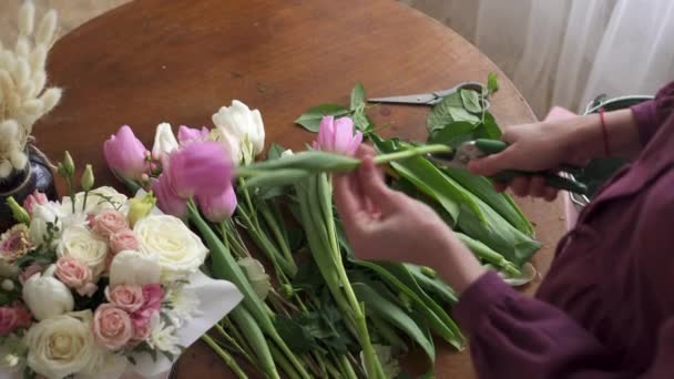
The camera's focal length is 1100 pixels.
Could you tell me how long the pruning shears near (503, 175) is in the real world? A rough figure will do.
0.2 metres
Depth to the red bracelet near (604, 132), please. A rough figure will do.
1.2 metres
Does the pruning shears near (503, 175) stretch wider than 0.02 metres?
yes
